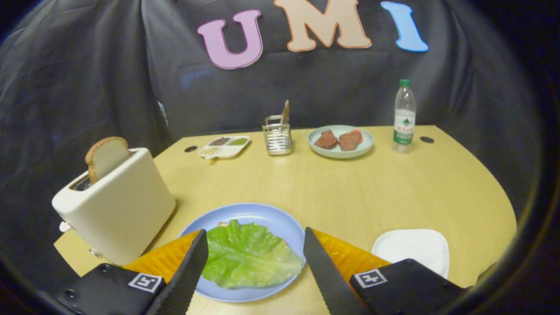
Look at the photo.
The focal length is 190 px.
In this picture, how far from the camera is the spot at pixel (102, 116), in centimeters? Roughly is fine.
60

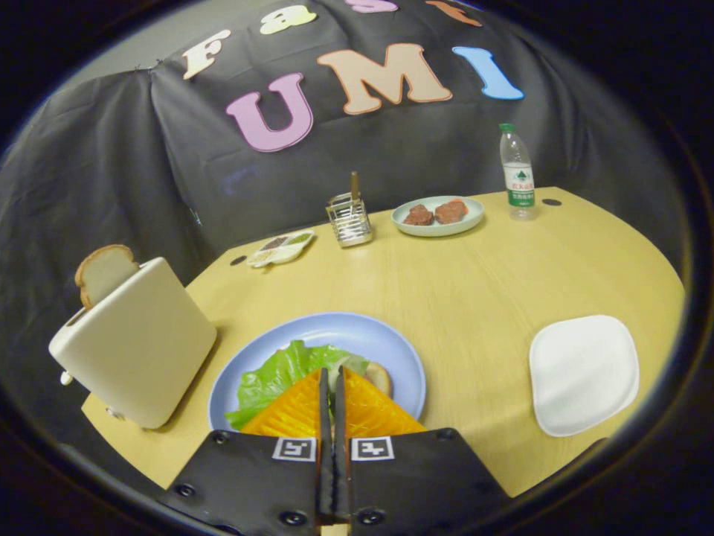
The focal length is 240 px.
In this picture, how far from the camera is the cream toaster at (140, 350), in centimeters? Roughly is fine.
18

